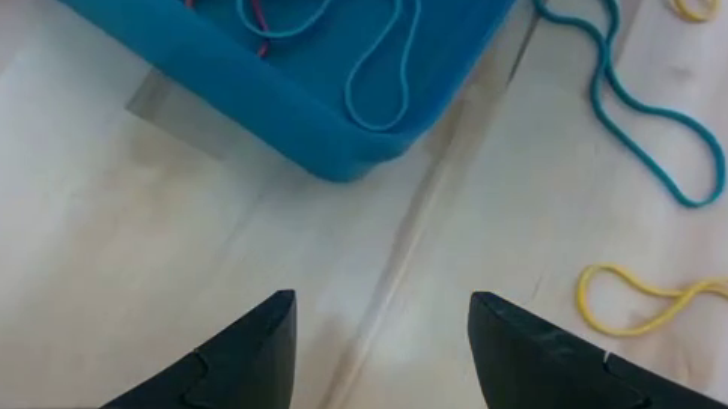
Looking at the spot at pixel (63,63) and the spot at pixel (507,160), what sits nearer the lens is the spot at pixel (63,63).
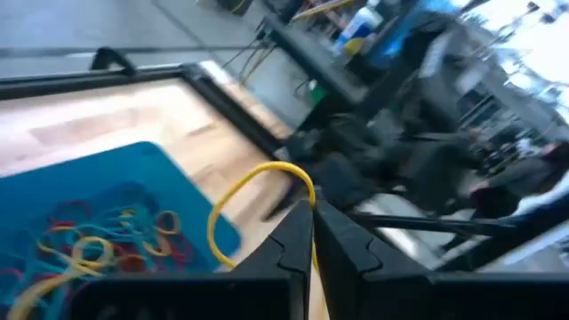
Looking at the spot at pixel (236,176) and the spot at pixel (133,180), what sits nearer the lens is the spot at pixel (133,180).
